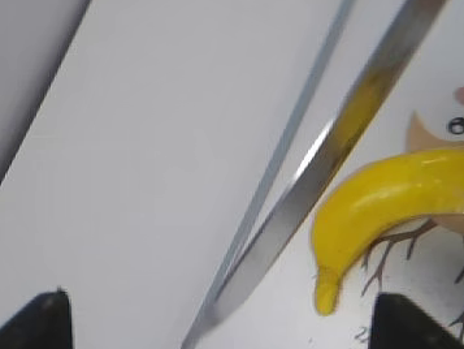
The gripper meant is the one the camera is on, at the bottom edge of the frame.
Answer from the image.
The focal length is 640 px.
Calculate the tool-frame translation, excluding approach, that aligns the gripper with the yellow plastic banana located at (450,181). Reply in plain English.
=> The gripper should go 11.7 centimetres to the right and 4.2 centimetres down.
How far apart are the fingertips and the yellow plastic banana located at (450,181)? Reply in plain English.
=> Distance is 23.1 centimetres.
